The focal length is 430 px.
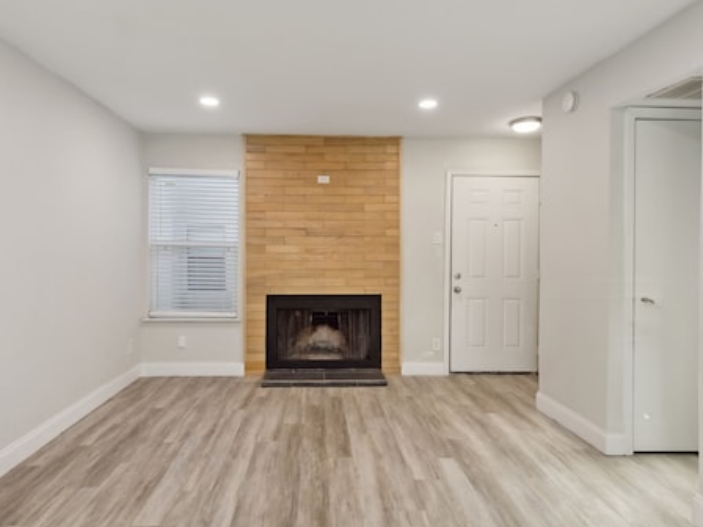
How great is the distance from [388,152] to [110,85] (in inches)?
105

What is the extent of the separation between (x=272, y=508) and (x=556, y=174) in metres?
2.95

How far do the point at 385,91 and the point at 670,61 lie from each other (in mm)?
1703

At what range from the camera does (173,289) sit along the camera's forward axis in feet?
14.7

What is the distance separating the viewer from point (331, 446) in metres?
2.93

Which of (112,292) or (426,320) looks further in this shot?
(426,320)

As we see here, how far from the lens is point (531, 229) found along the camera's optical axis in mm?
4715

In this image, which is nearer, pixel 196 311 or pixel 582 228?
pixel 582 228

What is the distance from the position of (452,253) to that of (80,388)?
3.62 meters

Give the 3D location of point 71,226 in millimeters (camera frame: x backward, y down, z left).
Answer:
(-3098, -278, 2085)

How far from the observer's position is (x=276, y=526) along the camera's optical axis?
2.07 metres

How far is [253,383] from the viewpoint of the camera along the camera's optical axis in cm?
426

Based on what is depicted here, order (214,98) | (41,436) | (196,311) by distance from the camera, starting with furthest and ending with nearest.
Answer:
(196,311), (214,98), (41,436)

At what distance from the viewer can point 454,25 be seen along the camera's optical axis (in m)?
2.28

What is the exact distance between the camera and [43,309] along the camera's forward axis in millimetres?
2784

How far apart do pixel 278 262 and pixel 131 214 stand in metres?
1.52

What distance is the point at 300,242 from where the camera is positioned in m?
4.54

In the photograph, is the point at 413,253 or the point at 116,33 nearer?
the point at 116,33

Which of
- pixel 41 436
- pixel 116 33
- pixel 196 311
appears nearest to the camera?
pixel 116 33

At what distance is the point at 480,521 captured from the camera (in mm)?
2167

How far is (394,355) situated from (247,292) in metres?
1.69

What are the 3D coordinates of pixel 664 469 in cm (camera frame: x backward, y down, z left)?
(-276, 122, -185)

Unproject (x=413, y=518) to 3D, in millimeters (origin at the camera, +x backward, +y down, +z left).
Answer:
(-2163, 1217, -291)
